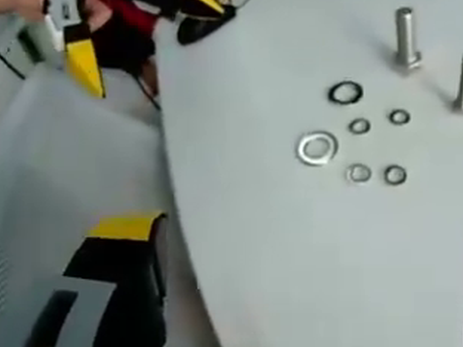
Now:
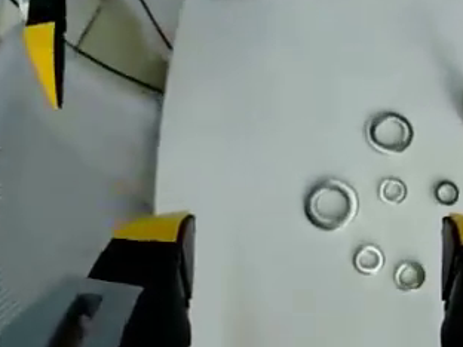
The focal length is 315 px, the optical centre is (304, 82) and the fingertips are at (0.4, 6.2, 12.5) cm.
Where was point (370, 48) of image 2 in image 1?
[316, 47]
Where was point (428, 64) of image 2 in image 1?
[361, 45]
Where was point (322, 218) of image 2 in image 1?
[311, 159]
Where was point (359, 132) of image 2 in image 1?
[322, 99]
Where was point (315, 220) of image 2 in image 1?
[305, 161]
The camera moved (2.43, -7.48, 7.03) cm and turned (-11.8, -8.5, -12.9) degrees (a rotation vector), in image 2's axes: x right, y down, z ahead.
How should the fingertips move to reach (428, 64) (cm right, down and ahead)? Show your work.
In image 1: (361, 45)
Lens distortion: small
With the camera's turn undone = (361, 45) rotated by (11.8, 8.5, 12.9) degrees = (430, -5)
Parallax in y = -5 − 64 = -69 px
Pixels from centre = -5 − 82 = -87 px
Depth = (focal length × move down − pixels from centre × move ahead) / parallax = (315 × (-7.48) − (-87) × 7.03) / (-69) = (-2356.2 − (-611.61)) / (-69) = -1744.59 / (-69) = 25.3 cm
Right of the camera ≈ 10.6 cm
Down from the camera ≈ -1.5 cm
From the fingertips = (right, down, depth) − fingertips = (10.6, -1.5, 25.3) − (0.4, 6.2, 12.5) = (10.2, -7.7, 12.8) cm
If I closed now, would that point be between the fingertips? no
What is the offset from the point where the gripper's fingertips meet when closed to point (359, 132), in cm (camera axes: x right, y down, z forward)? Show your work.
In image 1: (322, 99)
Lens distortion: small
With the camera's turn undone = (322, 99) rotated by (11.8, 8.5, 12.9) degrees = (373, 43)
Parallax in y = 43 − 132 = -89 px
Pixels from centre = 43 − 82 = -39 px
Depth = (focal length × move down − pixels from centre × move ahead) / parallax = (315 × (-7.48) − (-39) × 7.03) / (-89) = (-2356.2 − (-274.17)) / (-89) = -2082.03 / (-89) = 23.4 cm
Right of the camera ≈ 4.2 cm
Down from the camera ≈ 3.9 cm
From the fingertips = (right, down, depth) − fingertips = (4.2, 3.9, 23.4) − (0.4, 6.2, 12.5) = (3.8, -2.3, 10.9) cm
If I closed now, would that point be between the fingertips? no
